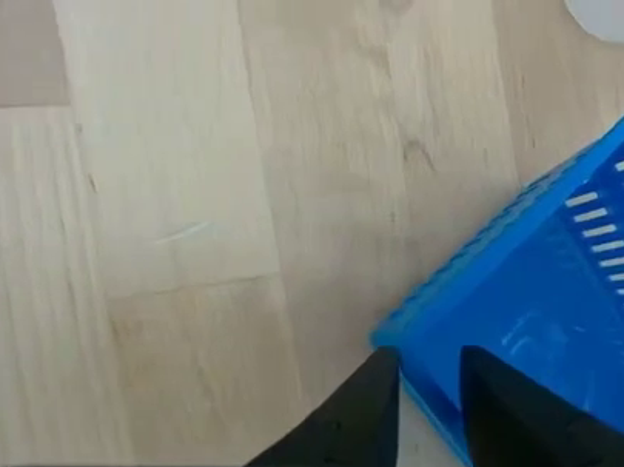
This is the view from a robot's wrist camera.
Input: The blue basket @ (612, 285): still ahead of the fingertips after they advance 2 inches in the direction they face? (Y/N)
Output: Y
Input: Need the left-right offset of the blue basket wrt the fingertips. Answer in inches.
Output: 3.0 right
